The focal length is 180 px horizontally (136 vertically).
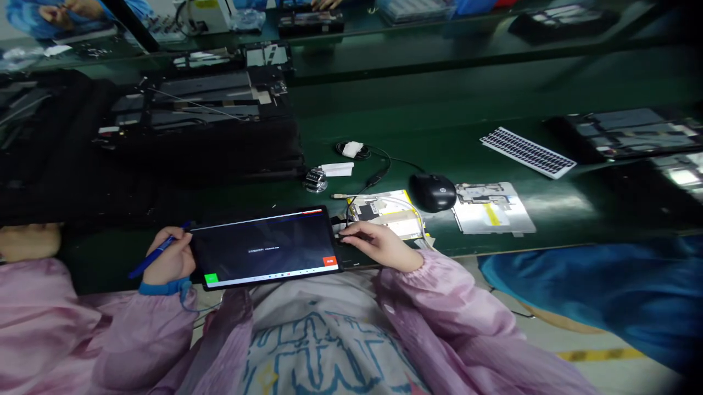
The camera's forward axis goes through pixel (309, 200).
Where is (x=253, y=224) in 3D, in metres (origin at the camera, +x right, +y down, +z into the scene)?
(-0.092, 0.053, 0.293)

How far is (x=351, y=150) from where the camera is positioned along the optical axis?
406 mm

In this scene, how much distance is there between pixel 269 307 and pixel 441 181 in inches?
17.58

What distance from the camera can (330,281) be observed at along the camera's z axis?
371 mm

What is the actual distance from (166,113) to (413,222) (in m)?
0.46

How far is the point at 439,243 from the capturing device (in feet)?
1.09

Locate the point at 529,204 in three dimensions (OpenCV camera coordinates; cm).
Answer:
(44.3, 1.2, 35.4)

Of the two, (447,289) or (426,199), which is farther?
(426,199)

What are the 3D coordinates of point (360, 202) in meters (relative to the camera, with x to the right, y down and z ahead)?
(0.107, 0.005, 0.366)

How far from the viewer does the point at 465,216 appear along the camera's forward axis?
350mm

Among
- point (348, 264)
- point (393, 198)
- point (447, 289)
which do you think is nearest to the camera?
point (447, 289)

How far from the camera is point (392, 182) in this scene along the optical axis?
0.38m

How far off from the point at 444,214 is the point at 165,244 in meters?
0.50

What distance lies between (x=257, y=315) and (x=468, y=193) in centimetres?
50.2

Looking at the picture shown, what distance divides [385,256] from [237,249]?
23.7cm

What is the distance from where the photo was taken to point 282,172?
0.37m

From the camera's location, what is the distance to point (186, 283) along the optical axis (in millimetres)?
281

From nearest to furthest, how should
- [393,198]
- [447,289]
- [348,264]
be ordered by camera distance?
[447,289], [348,264], [393,198]

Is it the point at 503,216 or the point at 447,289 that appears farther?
the point at 503,216

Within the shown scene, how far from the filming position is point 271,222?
296mm

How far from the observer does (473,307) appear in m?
0.26

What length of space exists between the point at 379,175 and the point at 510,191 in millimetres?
268

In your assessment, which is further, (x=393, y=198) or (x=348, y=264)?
(x=393, y=198)
